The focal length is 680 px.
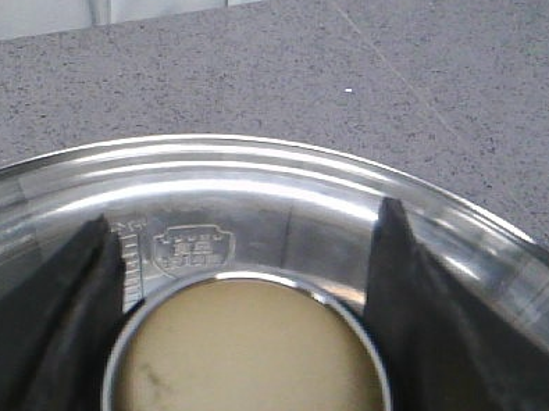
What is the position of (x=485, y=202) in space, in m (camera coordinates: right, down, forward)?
(0.124, -0.003, 0.407)

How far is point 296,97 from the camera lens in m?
0.46

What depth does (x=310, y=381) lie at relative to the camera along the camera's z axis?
99 mm

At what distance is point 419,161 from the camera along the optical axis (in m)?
0.42

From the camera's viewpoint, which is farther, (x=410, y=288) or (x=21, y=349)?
(x=410, y=288)

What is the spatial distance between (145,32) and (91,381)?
424 mm

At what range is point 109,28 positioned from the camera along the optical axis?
489 millimetres

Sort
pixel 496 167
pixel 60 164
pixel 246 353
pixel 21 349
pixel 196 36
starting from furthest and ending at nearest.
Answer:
pixel 196 36 → pixel 496 167 → pixel 60 164 → pixel 246 353 → pixel 21 349

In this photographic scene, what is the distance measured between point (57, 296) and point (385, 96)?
0.40m

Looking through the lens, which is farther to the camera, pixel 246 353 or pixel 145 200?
pixel 145 200

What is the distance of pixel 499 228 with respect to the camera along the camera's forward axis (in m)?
0.19

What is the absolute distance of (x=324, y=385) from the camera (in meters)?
0.10

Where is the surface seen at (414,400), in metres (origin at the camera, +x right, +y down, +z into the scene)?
(0.020, 0.027, 0.101)

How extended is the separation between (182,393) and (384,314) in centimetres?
3.9

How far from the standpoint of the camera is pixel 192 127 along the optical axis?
425 millimetres

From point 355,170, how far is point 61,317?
0.430ft

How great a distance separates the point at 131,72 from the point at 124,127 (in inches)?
2.19

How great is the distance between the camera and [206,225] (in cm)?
20.8

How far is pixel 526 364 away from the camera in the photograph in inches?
3.25

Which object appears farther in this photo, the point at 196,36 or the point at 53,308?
the point at 196,36

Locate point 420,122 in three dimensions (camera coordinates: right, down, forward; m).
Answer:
(0.097, -0.055, 0.452)

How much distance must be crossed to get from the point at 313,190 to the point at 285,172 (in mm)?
10

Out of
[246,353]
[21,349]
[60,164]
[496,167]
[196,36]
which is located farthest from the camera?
[196,36]
